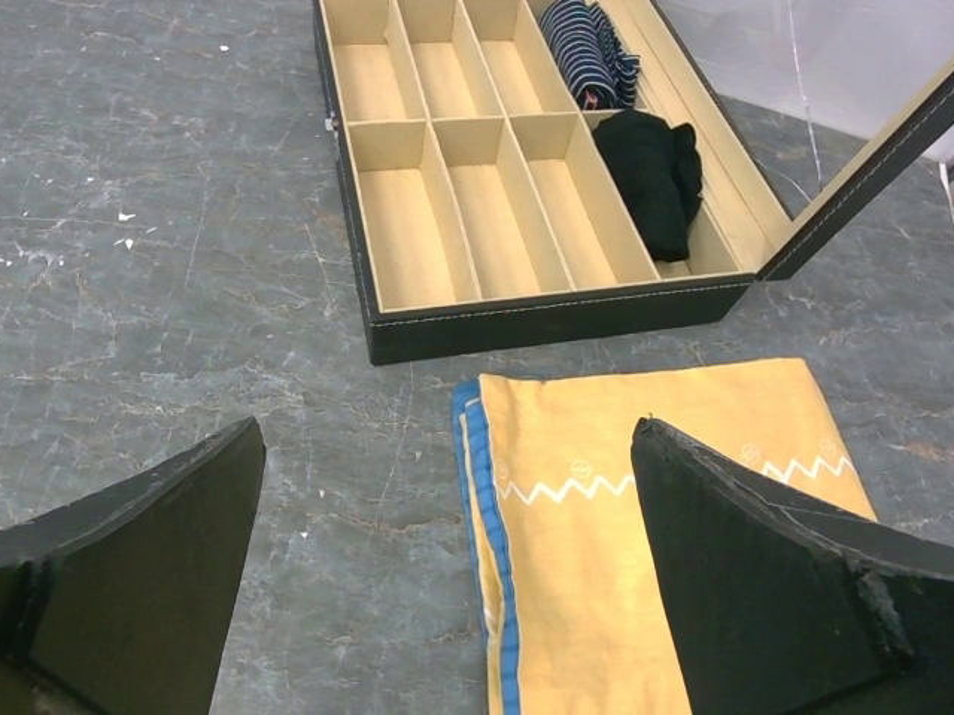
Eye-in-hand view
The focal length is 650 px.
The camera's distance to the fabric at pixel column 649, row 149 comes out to 0.435 m.
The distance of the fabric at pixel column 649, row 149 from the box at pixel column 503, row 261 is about 0.123 m.
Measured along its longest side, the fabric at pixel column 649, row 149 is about 0.090 m.
